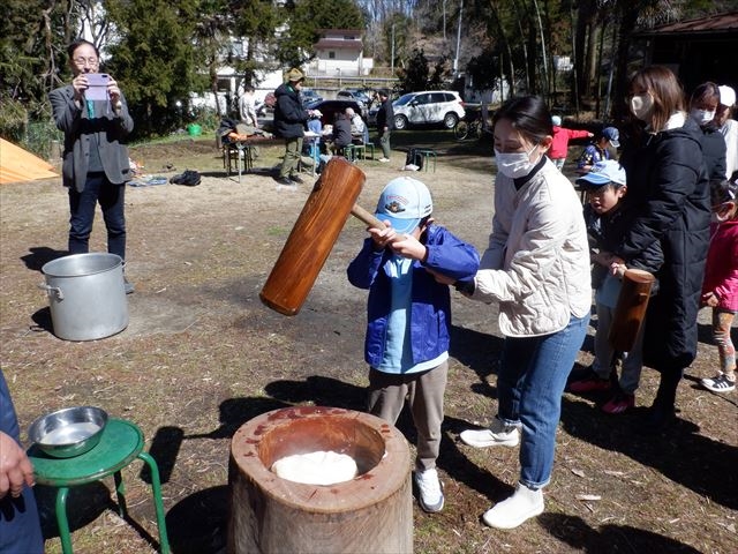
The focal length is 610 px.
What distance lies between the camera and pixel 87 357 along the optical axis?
165 inches

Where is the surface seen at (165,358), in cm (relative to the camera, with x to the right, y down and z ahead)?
(-141, 56, 420)

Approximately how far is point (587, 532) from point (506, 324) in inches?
41.7

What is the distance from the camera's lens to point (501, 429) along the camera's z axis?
126 inches

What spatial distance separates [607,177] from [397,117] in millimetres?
24270

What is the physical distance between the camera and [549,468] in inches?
104

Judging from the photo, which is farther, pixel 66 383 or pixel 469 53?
pixel 469 53

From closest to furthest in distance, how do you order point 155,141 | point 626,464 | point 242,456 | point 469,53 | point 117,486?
point 242,456 < point 117,486 < point 626,464 < point 155,141 < point 469,53

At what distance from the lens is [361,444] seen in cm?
215

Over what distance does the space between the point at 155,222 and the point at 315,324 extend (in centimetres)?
439

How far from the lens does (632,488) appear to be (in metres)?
2.98

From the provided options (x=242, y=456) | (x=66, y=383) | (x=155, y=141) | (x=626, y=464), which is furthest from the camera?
(x=155, y=141)

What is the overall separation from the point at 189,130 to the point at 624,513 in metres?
20.9

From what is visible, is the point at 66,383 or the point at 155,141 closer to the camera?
the point at 66,383

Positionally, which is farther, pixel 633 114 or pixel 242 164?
pixel 242 164

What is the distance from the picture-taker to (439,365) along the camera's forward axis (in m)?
2.61

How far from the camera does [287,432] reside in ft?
7.05

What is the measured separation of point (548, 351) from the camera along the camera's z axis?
7.95 ft

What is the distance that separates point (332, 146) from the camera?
48.6 ft

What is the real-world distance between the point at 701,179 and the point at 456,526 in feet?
6.76

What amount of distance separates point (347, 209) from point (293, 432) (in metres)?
0.82

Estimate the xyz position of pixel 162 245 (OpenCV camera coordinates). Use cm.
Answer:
(-244, -37, 716)

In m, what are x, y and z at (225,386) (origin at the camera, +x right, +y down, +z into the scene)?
(-0.90, 0.69, 3.82)
